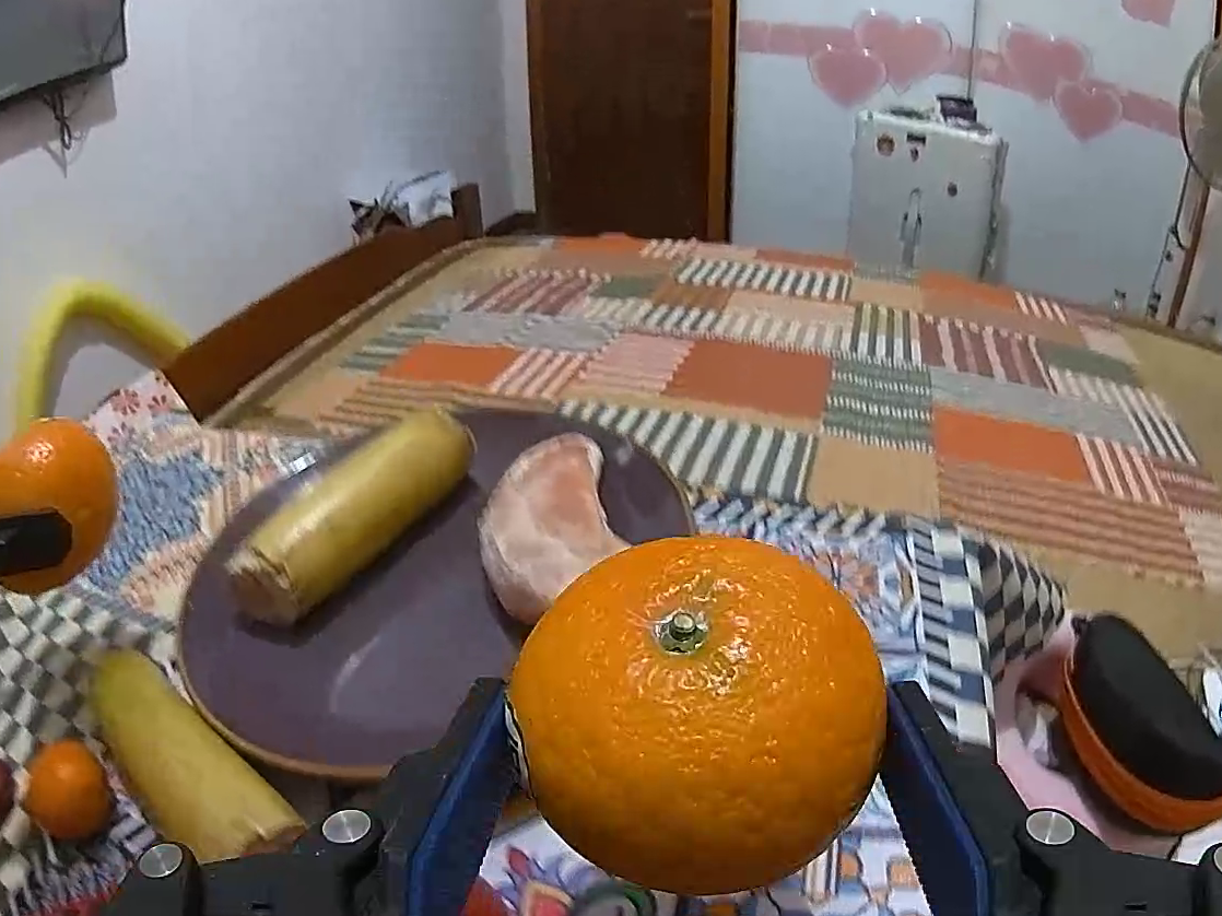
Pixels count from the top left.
If the camera focused exactly on the pink peeled pomelo segment, would the big orange near [696, 693] be blurred because it lies in front of the focus or behind the focus?
in front of the focus
Should someone behind the camera, looking the same way, grab the plate near [338, 693] with their right or left hand if they want to reach across their body?
right
Viewed upside down, would the big orange near [696, 693] look lower in the photo than the pink peeled pomelo segment?
no
Is it false that the pink peeled pomelo segment is closer to the camera than the big orange near [696, 693]?
yes
